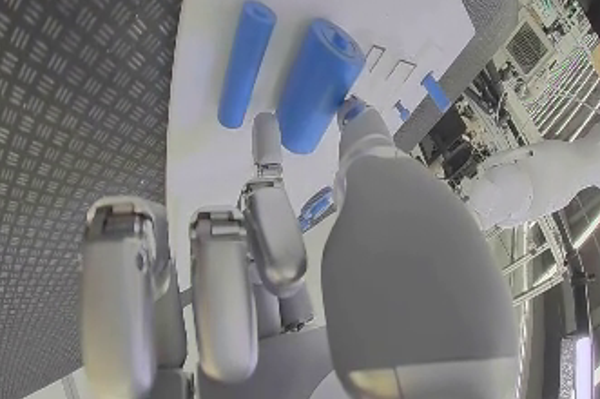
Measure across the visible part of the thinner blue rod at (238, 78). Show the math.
True size ≈ 5.0 cm
Edges: (223, 126), (262, 3)
Size in pixels = √((262 − 223)² + (126 − 3)²) = 129 px
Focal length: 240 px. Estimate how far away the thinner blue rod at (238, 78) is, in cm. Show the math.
Depth = focal length × true size / size in pixels = 240 × 5.0 / 129 = 9.3 cm
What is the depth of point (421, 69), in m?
0.258
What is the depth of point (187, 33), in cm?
8.2
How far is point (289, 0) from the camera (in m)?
0.100
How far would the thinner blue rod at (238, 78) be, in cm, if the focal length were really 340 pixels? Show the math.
Depth = focal length × true size / size in pixels = 340 × 5.0 / 129 = 13.2 cm
